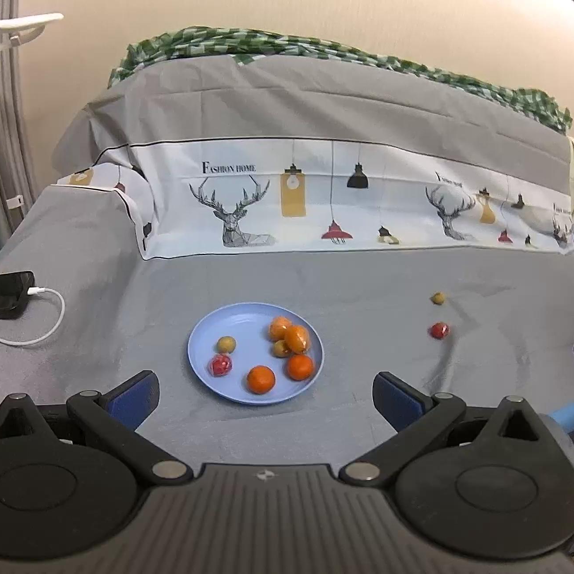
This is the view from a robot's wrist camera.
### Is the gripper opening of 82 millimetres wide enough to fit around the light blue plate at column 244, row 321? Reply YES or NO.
NO

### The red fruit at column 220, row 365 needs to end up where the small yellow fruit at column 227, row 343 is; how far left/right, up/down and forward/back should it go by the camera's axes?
6 millimetres to the right, 26 millimetres up, 39 millimetres forward

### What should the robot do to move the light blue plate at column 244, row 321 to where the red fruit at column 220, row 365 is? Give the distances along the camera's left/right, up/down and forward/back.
28 millimetres to the left, 55 millimetres down, 97 millimetres back

